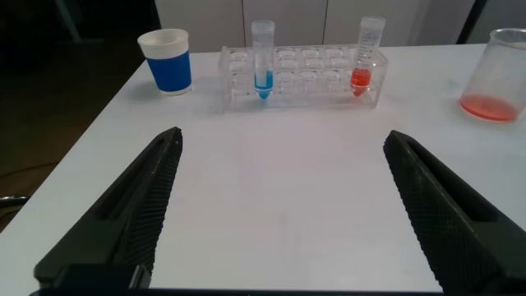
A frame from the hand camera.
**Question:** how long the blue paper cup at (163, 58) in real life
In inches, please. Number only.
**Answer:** 4.3

